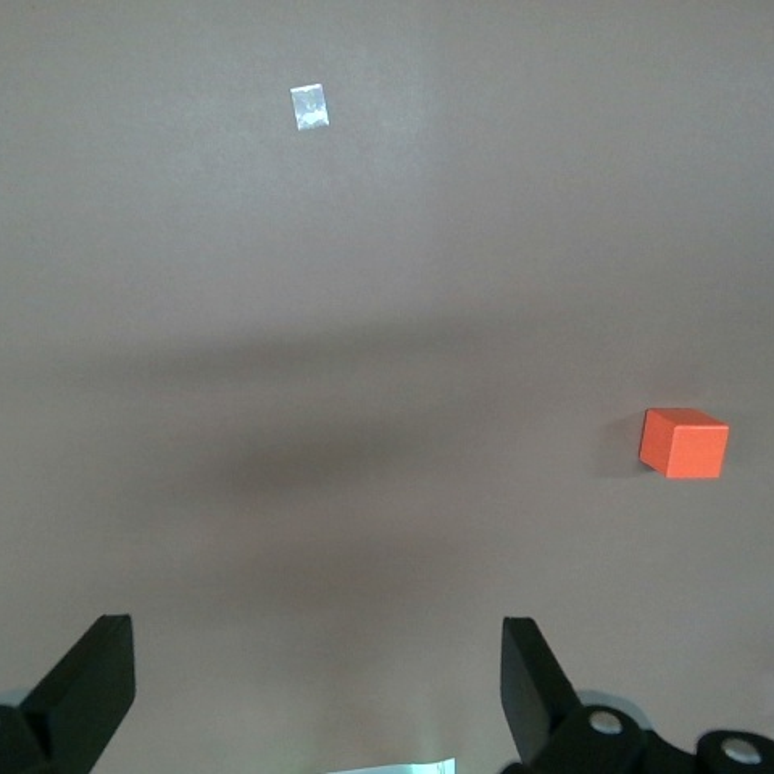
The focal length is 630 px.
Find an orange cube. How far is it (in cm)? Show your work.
Location: (684, 444)
Edge pixels: (678, 480), (688, 408)
Size in the image = √((688 - 678)² + (480 - 408)²) = 73 px
Real size ≈ 6.6 cm
Depth = focal length · real size / size in the image = 630 · 6.6 / 73 = 57.0 cm
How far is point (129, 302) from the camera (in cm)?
50.0
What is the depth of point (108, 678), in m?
0.14
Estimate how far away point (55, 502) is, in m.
0.54
